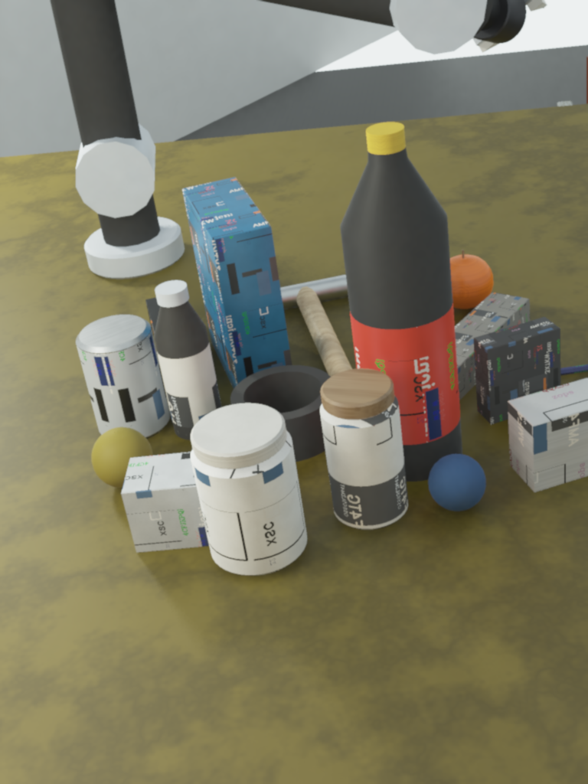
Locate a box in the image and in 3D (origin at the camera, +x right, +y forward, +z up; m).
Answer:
[237, 279], at (-0.054, 1.084, 0.109)

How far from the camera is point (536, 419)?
3.084ft

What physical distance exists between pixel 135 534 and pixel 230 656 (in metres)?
0.16

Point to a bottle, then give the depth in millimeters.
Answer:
[404, 297], 911 millimeters

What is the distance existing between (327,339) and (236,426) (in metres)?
0.33

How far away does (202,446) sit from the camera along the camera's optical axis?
87.3 centimetres

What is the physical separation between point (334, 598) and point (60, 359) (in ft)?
1.79

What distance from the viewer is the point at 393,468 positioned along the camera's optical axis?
0.93m

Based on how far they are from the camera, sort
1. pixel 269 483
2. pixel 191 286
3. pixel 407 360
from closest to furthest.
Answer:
pixel 269 483, pixel 407 360, pixel 191 286

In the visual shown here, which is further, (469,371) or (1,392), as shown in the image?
(1,392)

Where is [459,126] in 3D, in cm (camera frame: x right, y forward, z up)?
(26.6, 180.6, 42.6)

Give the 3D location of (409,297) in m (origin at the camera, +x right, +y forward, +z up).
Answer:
(0.093, 0.911, 0.077)

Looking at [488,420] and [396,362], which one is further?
[488,420]

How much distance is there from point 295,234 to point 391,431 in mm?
661

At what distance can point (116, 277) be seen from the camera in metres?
1.46

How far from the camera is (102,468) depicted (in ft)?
3.37

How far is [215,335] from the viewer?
4.024ft

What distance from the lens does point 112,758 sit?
77.7 centimetres

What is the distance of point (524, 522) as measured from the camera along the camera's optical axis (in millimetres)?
937
